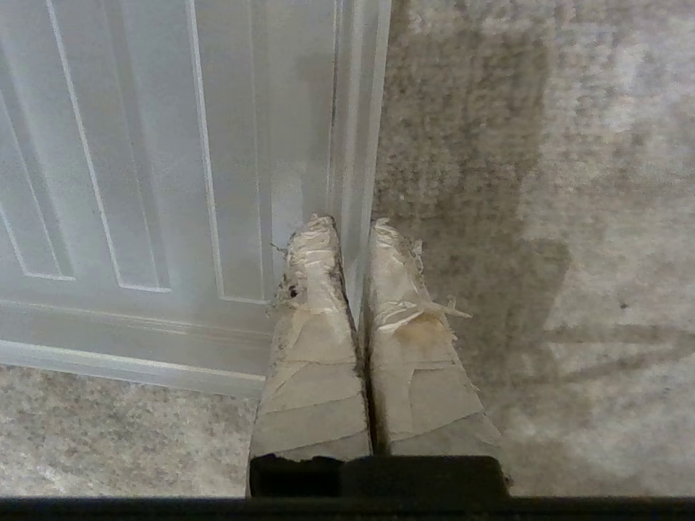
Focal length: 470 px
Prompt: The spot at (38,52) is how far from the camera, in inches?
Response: About 5.6 inches

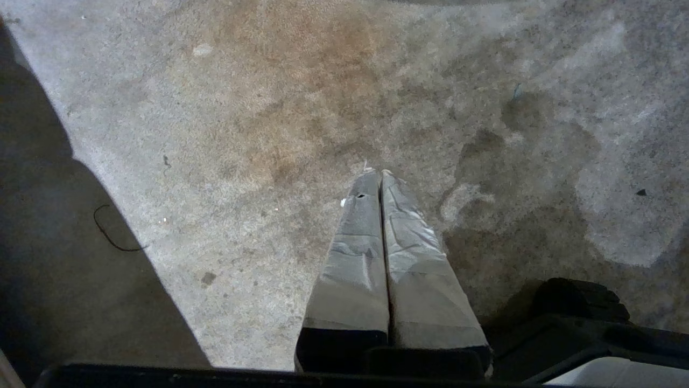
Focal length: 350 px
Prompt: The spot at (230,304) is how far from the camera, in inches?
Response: About 21.7 inches

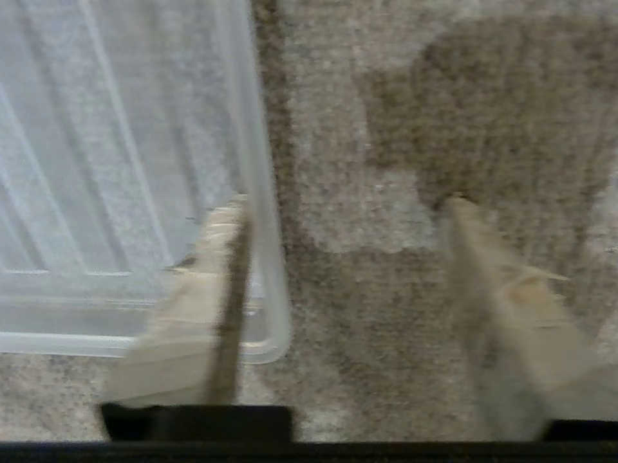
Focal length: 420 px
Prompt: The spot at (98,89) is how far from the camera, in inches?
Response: About 4.6 inches

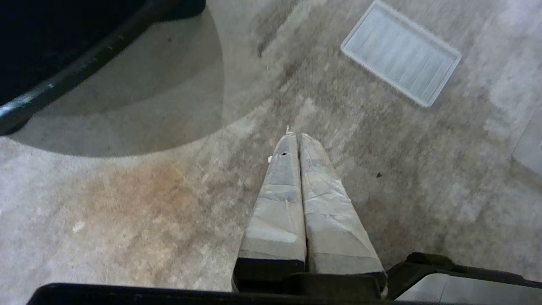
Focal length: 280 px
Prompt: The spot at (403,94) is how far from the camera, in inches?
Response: About 26.7 inches

